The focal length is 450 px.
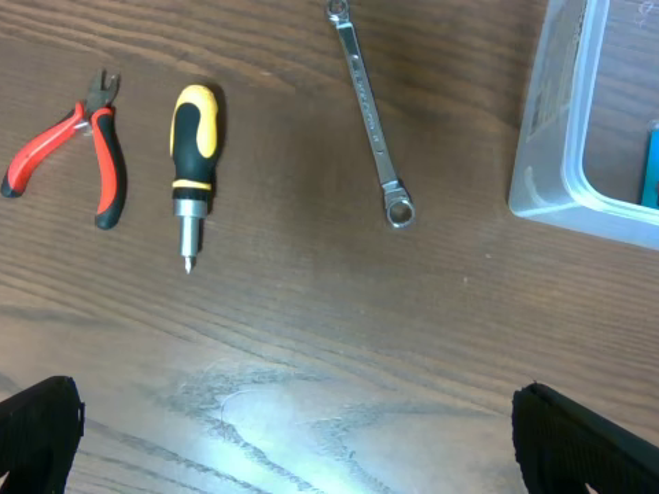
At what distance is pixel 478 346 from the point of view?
0.961ft

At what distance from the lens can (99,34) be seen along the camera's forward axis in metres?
0.307

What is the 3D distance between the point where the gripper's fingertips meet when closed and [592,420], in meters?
0.055

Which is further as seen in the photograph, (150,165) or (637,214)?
(150,165)

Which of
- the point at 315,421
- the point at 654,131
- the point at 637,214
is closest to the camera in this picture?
the point at 637,214

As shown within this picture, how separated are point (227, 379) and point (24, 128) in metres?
0.227

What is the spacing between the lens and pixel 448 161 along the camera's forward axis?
0.303 metres

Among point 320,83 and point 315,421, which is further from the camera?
point 320,83

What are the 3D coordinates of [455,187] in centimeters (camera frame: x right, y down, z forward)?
(8.2, -4.0, 30.2)

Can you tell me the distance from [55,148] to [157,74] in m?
0.088

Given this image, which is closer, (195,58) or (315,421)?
(315,421)

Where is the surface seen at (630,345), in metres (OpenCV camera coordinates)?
(0.191, 0.062, 0.295)

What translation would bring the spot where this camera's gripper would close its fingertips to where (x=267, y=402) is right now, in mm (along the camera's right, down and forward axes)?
(-33, 67, 192)

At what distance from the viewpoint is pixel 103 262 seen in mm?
292

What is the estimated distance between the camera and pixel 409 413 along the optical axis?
0.288m

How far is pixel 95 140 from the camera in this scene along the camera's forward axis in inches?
11.49

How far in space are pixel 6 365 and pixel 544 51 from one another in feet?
1.342

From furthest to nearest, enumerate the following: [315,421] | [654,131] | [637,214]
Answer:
[654,131] > [315,421] > [637,214]

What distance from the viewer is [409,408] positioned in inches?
11.36

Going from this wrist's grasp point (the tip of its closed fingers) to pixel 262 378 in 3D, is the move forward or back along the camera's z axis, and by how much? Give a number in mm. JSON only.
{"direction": "forward", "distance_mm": 193}

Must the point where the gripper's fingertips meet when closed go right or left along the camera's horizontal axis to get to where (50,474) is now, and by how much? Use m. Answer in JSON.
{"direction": "left", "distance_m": 0.046}

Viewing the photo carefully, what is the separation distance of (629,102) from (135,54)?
13.34 inches

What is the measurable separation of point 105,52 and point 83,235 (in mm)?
132

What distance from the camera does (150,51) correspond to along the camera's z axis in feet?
1.006

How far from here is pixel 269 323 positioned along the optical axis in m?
0.291

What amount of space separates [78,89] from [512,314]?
0.334m

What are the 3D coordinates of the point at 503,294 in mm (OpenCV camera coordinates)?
(112, 31, 296)
